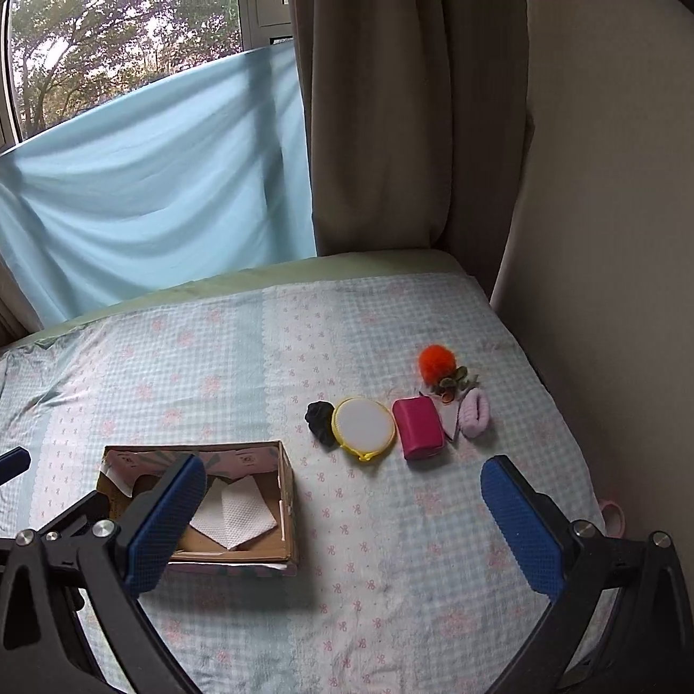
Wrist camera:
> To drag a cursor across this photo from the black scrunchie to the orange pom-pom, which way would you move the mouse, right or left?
right
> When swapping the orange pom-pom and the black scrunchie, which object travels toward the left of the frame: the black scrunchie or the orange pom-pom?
the orange pom-pom
